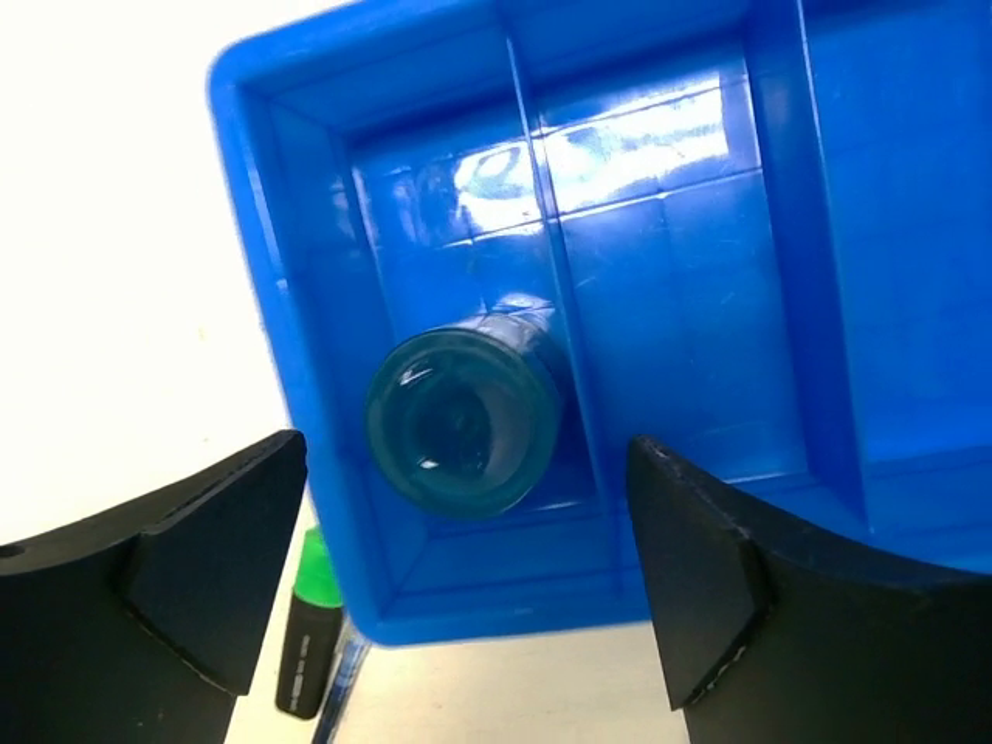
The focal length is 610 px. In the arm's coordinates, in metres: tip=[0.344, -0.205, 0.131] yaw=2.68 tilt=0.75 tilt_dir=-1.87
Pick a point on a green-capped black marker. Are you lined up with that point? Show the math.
Green-capped black marker: pixel (315, 608)
Going straight down, the gripper lands at: (488, 410)
Offset right in the image ≈ -0.095 m
Offset up in the image ≈ -0.116 m
Image right, in the arm's axes = (cos(yaw), sin(yaw)) = (cos(2.68), sin(2.68)) = (-0.895, 0.445)
Image up, in the arm's axes = (-sin(yaw), cos(yaw)) = (-0.445, -0.895)
Move = offset right × image right + offset up × image up = -0.095 × (-0.895, 0.445) + (-0.116) × (-0.445, -0.895) = (0.137, 0.062) m
Goal = tip + move = (0.344, -0.205) + (0.137, 0.062) = (0.481, -0.143) m
Distance to move = √(0.137² + 0.062²) = 0.150 m
Lined up (within 0.02 m)? 0.150 ≥ 0.02, so no
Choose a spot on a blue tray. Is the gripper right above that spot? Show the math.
Blue tray: pixel (738, 189)
Going straight down, the gripper lands at: (488, 410)
Offset right in the image ≈ 0.086 m
Offset up in the image ≈ 0.076 m
Image right, in the arm's axes = (cos(yaw), sin(yaw)) = (cos(2.68), sin(2.68)) = (-0.895, 0.445)
Image up, in the arm's axes = (-sin(yaw), cos(yaw)) = (-0.445, -0.895)
Move = offset right × image right + offset up × image up = 0.086 × (-0.895, 0.445) + 0.076 × (-0.445, -0.895) = (-0.111, -0.030) m
Goal = tip + move = (0.344, -0.205) + (-0.111, -0.030) = (0.233, -0.235) m
Distance to move = √((-0.111)² + (-0.030)²) = 0.115 m
Lined up (within 0.02 m)? 0.115 ≥ 0.02, so no
